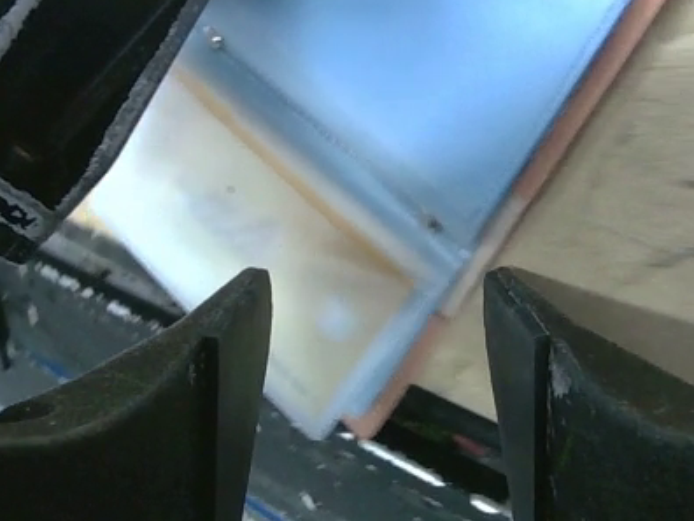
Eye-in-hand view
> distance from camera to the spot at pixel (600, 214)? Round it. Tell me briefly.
In camera coordinates, the spot at pixel (600, 214) has a depth of 13 cm.
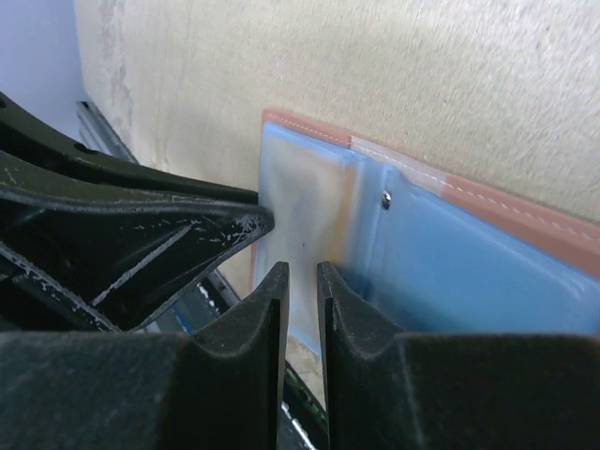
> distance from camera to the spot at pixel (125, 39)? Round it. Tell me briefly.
In camera coordinates, the spot at pixel (125, 39) has a depth of 33 cm.
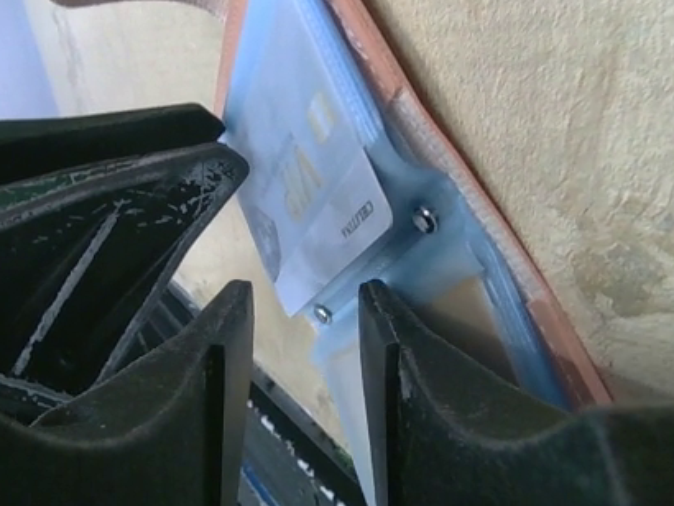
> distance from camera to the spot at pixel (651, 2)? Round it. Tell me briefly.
In camera coordinates, the spot at pixel (651, 2) has a depth of 8 cm.
